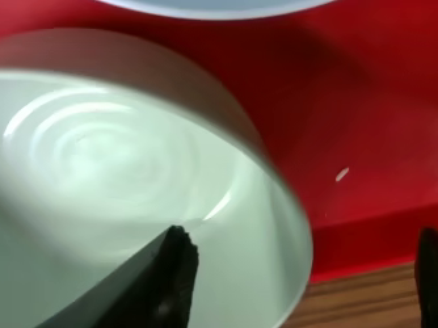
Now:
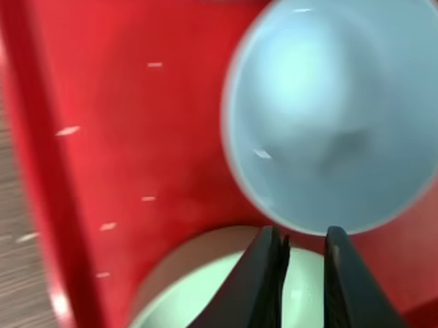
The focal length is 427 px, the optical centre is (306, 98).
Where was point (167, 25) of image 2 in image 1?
out of view
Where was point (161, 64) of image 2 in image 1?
out of view
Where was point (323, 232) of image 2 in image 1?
[137, 11]
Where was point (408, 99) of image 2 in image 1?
out of view
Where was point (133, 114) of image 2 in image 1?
out of view
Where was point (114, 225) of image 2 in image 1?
out of view
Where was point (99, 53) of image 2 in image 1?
out of view
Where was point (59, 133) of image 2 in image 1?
out of view
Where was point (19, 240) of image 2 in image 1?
out of view
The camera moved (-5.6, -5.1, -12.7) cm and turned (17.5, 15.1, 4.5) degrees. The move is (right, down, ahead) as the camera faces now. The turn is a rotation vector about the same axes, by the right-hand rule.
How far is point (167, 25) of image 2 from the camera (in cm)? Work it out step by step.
Same point in image 1: out of view, so can't triangulate
Estimated depth ~ 19.1 cm
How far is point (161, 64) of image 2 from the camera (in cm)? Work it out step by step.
Same point in image 1: out of view, so can't triangulate
Estimated depth ~ 19.4 cm
